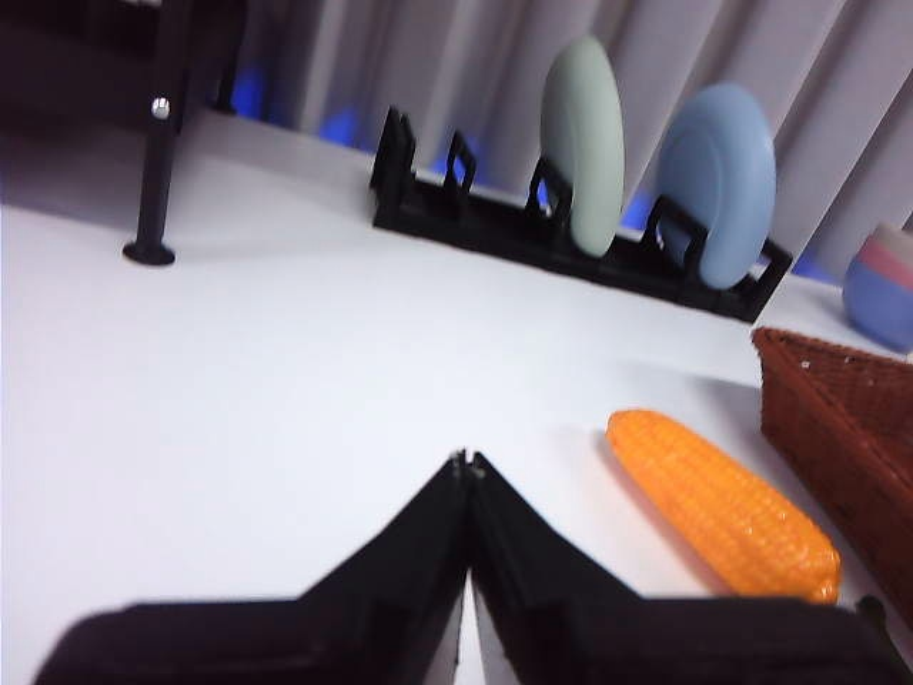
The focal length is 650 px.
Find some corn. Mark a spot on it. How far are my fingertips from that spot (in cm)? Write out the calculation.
Where the fingertips would meet: pixel (466, 474), depth ≈ 13.3 cm
Corn: pixel (721, 500), depth ≈ 30.0 cm
Forward = object depth - fingertip depth = 30.0 - 13.3 = 16.7 cm
Right of the fingertips ≈ 11.7 cm
Down from the fingertips ≈ 4.5 cm
Distance = √(forward² + right² + down²) = √(16.7² + 11.7² + 4.5²) = 20.9 cm
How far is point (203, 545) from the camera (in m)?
0.238
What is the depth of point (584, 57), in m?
0.524
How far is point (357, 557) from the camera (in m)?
0.088
